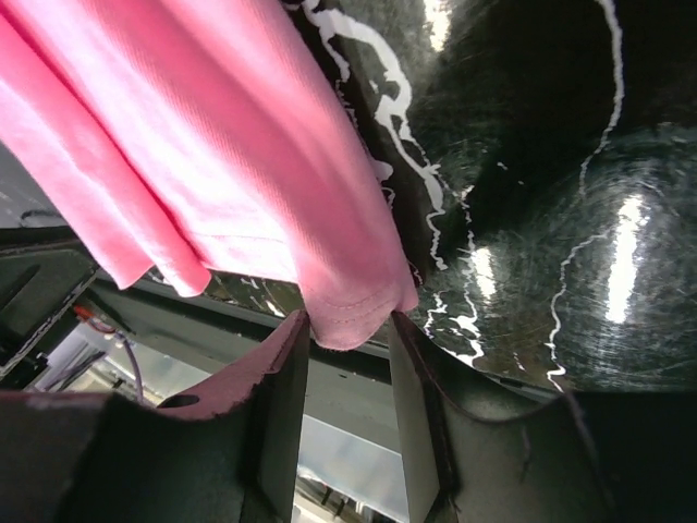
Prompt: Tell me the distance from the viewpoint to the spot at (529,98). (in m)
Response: The depth is 0.084 m.

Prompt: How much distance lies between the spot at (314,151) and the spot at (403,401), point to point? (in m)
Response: About 0.070 m apart.

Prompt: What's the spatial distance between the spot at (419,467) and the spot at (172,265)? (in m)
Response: Straight line: 0.145 m.

